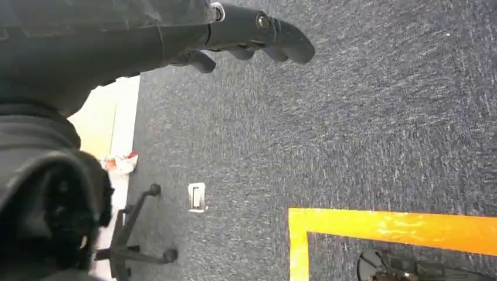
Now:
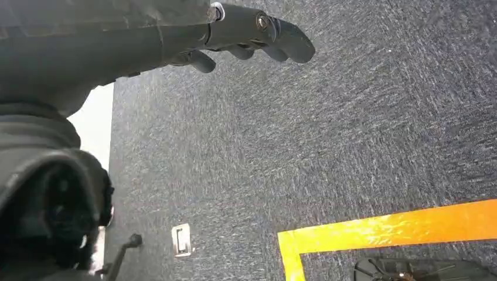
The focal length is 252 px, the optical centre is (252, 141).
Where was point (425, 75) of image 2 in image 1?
[485, 69]
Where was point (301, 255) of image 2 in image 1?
[308, 233]
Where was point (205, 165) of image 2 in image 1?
[226, 130]
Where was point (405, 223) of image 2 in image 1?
[421, 224]
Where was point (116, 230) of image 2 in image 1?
[138, 177]
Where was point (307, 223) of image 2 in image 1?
[319, 204]
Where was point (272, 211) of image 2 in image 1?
[287, 186]
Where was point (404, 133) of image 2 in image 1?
[442, 132]
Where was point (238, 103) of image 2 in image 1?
[267, 72]
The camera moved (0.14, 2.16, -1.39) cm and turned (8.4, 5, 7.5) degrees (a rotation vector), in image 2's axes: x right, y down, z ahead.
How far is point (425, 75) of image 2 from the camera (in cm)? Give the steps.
Match in image 1: (485, 69)
Lens distortion: small
Without the rotation = (485, 69) rotated by (-8.4, -5, -7.5) degrees = (432, 86)
Parallax in y = 86 - 75 = 11 px
Pixels from centre = 86 - 141 = -55 px
Depth = (focal length × move down - pixels from centre × move ahead) / parallax = (252 × 2.16 - (-55) × (-1.39)) / 11 = (544.32 - 76.45) / 11 = 467.87 / 11 = 42.5 cm
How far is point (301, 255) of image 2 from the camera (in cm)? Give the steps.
Match in image 1: (308, 233)
Lens distortion: small
Without the rotation = (308, 233) rotated by (-8.4, -5, -7.5) degrees = (303, 268)
Parallax in y = 268 - 255 = 13 px
Pixels from centre = 268 - 141 = 127 px
Depth = (focal length × move down - pixels from centre × move ahead) / parallax = (252 × 2.16 - 127 × (-1.39)) / 13 = (544.32 - (-176.53)) / 13 = 720.85 / 13 = 55.5 cm
